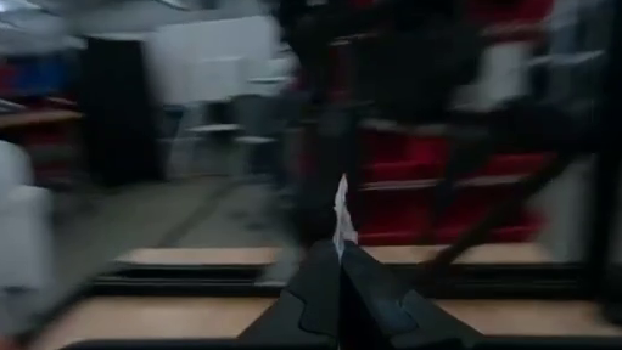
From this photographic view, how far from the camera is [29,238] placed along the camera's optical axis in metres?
2.192

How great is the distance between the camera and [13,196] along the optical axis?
6.743ft

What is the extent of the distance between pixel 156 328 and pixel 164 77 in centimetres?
449.7

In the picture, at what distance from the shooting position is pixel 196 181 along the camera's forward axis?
454.7cm

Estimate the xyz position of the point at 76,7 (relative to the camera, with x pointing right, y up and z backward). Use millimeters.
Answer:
(-2755, 1959, -4585)

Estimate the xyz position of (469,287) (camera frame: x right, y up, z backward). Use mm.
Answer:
(213, -152, -527)

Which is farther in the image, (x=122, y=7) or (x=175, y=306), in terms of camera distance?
(x=122, y=7)

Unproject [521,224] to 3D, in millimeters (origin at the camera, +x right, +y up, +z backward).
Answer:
(986, -232, -1850)

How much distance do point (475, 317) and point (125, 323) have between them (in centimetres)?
45.4

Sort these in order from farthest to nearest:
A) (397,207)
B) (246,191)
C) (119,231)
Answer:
(246,191)
(119,231)
(397,207)

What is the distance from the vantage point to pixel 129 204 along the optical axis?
12.395ft

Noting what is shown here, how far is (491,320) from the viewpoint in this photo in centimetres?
47.9

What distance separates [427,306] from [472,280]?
21.10 inches

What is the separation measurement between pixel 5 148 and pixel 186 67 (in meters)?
2.747

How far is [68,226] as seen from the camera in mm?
3246

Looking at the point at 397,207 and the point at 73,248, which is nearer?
the point at 397,207

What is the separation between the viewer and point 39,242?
2.266m

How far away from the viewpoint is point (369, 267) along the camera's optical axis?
8.1 cm

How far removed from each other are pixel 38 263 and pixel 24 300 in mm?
241

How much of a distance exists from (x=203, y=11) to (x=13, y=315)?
3806mm

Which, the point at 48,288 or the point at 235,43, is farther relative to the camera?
the point at 235,43

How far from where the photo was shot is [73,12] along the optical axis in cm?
459.2

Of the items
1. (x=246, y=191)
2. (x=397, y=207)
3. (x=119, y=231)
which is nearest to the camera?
(x=397, y=207)
